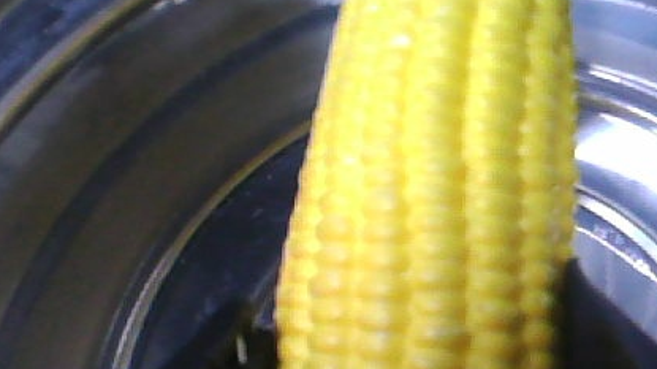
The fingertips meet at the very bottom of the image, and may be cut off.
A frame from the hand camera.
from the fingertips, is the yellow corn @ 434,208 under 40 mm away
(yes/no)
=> Yes
